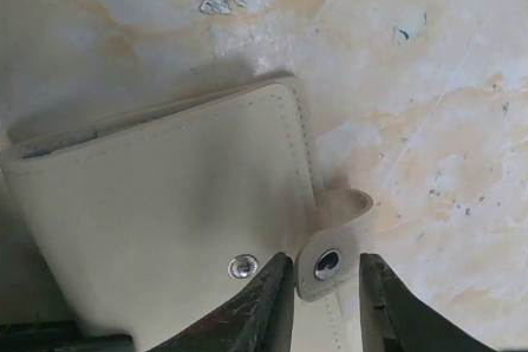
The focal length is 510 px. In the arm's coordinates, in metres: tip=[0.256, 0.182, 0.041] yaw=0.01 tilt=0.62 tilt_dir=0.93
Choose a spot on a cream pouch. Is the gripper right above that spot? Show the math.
Cream pouch: at (165, 194)
Going straight down, the gripper lands at: (324, 257)
Error right in the image ≈ -0.042 m
Error up in the image ≈ 0.024 m
Image right, in the arm's axes = (cos(yaw), sin(yaw)) = (cos(0.01), sin(0.01)) = (1.000, 0.010)
Image up, in the arm's axes = (-sin(yaw), cos(yaw)) = (-0.010, 1.000)
Move = error right * image right + error up * image up = -0.042 * (1.000, 0.010) + 0.024 * (-0.010, 1.000) = (-0.042, 0.024) m
Goal = tip + move = (0.256, 0.182) + (-0.042, 0.024) = (0.214, 0.206) m
Length of the move = sqrt((-0.042)^2 + 0.024^2) = 0.048 m
Lined up (within 0.02 m)? 0.048 >= 0.02, so no
